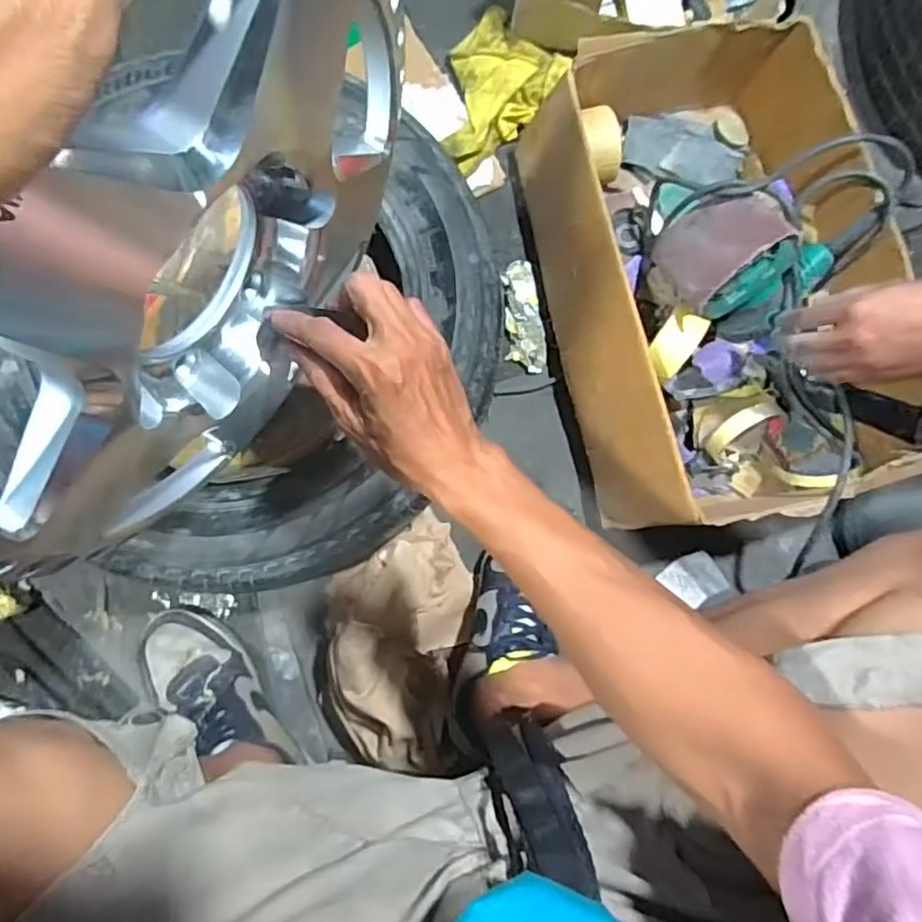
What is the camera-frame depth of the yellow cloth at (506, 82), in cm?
76.0
